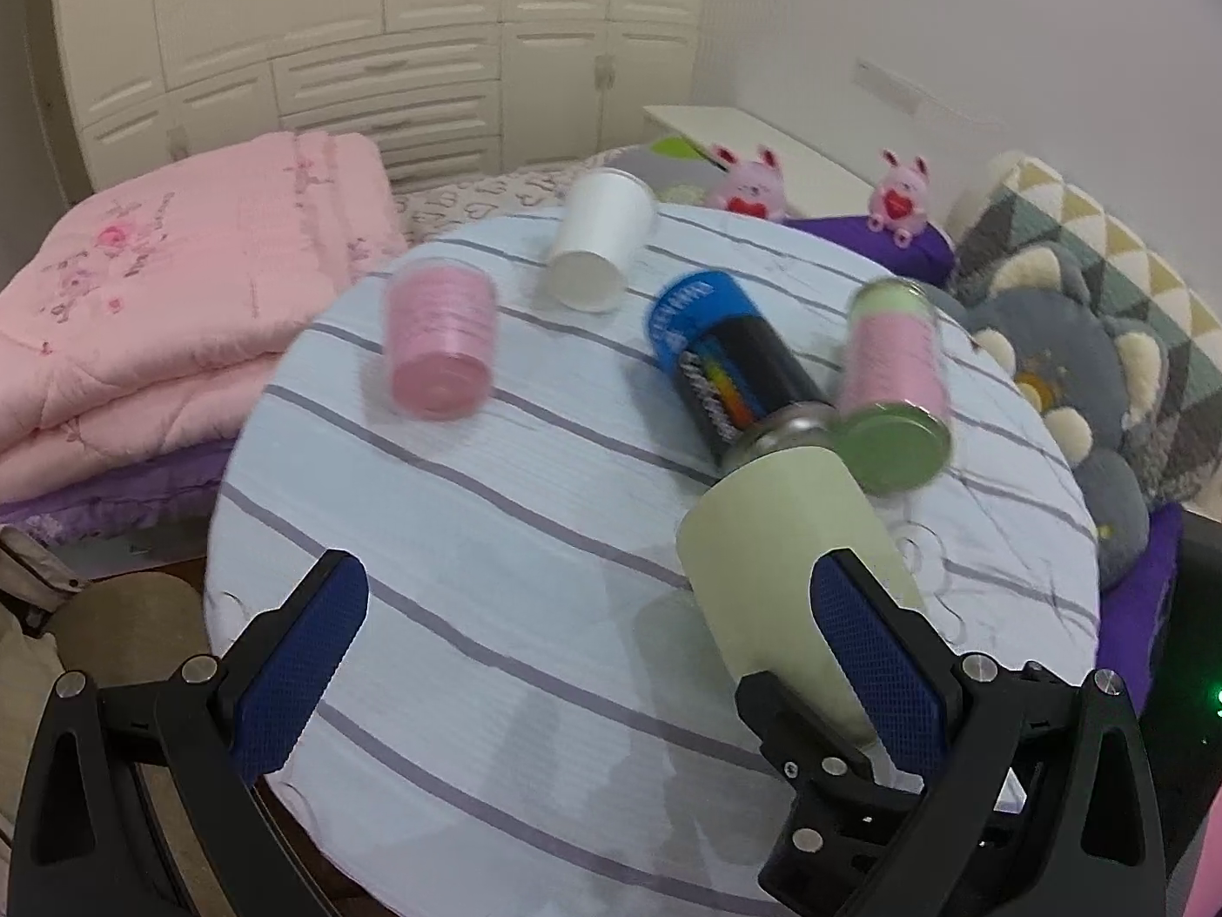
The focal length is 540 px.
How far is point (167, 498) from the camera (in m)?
0.66
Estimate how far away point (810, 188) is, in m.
1.17
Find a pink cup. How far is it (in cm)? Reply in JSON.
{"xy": [439, 304], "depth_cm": 26.3}
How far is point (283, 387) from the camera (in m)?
0.29
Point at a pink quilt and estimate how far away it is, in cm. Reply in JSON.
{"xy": [154, 312], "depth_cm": 57.8}
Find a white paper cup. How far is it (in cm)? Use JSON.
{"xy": [608, 213], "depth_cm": 33.6}
